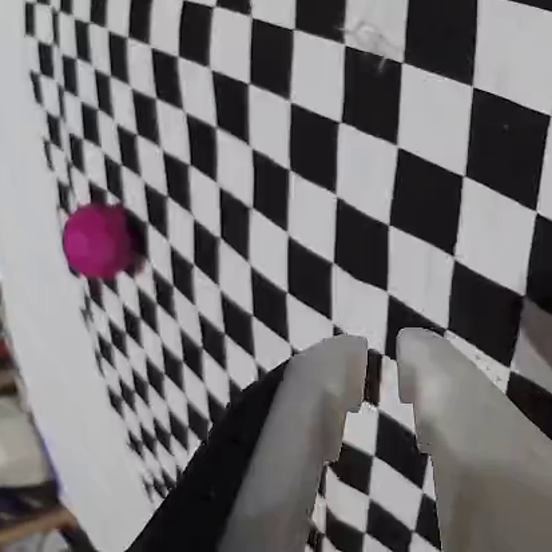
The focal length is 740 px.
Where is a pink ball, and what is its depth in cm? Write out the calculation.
Location: (98, 241)
Opposite edges: (98, 205), (98, 277)
Apparent size = 277 - 205 = 72 px
Real size ≈ 3.1 cm
Distance from the camera = focal length × real size / apparent size = 740 × 3.1 / 72 = 31.9 cm
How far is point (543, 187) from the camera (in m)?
0.139
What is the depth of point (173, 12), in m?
0.231
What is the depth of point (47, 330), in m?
0.506
